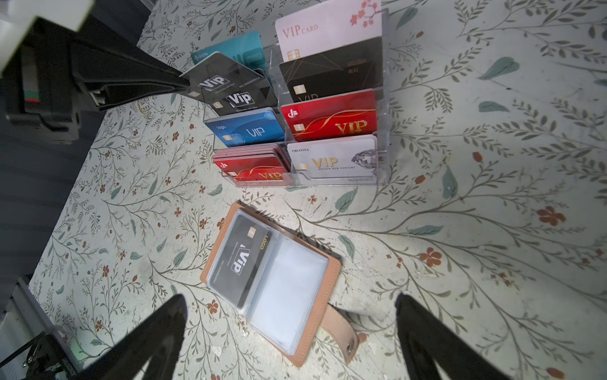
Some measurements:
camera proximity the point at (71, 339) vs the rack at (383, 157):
The rack at (383, 157).
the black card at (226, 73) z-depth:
20 cm.
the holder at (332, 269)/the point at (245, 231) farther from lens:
The point at (245, 231).
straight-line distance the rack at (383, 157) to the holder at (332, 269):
12 cm.
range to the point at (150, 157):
40 cm.
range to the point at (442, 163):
21 cm.
